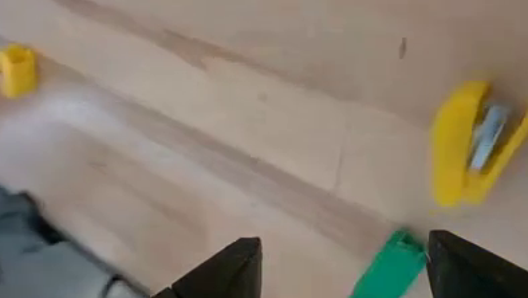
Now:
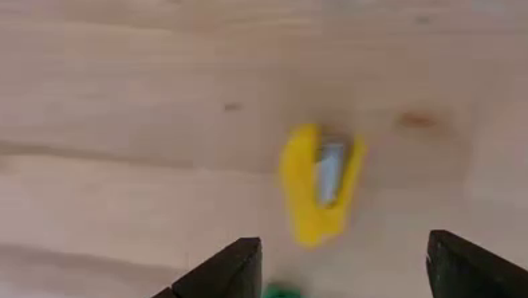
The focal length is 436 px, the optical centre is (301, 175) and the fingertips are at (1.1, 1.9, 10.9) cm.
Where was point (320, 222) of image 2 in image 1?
[463, 186]
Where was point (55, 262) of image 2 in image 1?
[230, 154]
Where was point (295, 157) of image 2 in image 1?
[452, 116]
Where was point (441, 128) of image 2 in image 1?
out of view
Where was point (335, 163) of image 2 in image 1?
[494, 132]
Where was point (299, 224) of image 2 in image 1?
[438, 185]
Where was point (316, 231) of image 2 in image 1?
[457, 194]
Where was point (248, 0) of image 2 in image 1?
out of view
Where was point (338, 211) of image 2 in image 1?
[486, 180]
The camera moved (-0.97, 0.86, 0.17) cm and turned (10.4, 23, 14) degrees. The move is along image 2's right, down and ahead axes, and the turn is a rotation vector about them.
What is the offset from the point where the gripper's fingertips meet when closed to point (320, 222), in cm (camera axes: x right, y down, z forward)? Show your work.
In image 1: (463, 186)
Lens distortion: small
With the camera's turn undone = (463, 186) rotated by (-10.4, -23, -14) degrees = (291, 246)
Shift in x = 291 - 320 = -29 px
Pixels from centre = 291 - 301 = -10 px
Depth = (focal length * move right - pixels from centre * move ahead) / shift = (436 * (-0.97) - (-10) * 0.17) / (-29) = (-422.92 - (-1.7)) / (-29) = -421.22 / (-29) = 14.5 cm
Right of the camera = (x - centre x) * depth / focal length = (320 - 301) * 14.5 / 436 = 0.6 cm
Down from the camera = (y - centre y) * depth / focal length = (222 - 175) * 14.5 / 436 = 1.6 cm
From the fingertips = (right, down, depth) - fingertips = (0.6, 1.6, 14.5) - (1.1, 1.9, 10.9) = (-0.5, -0.3, 3.6) cm
Between the fingers? no
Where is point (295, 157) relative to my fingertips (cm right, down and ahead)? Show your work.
In image 1: (452, 116)
Lens distortion: small
With the camera's turn undone = (452, 116) rotated by (-10.4, -23, -14) degrees = (264, 185)
Shift in x = 264 - 295 = -31 px
Pixels from centre = 264 - 301 = -37 px
Depth = (focal length * move right - pixels from centre * move ahead) / shift = (436 * (-0.97) - (-37) * 0.17) / (-31) = (-422.92 - (-6.29)) / (-31) = -416.63 / (-31) = 13.4 cm
Right of the camera = (x - centre x) * depth / focal length = (295 - 301) * 13.4 / 436 = -0.2 cm
Down from the camera = (y - centre y) * depth / focal length = (157 - 175) * 13.4 / 436 = -0.6 cm
From the fingertips = (right, down, depth) - fingertips = (-0.2, -0.6, 13.4) - (1.1, 1.9, 10.9) = (-1.3, -2.5, 2.5) cm
Between the fingers? no
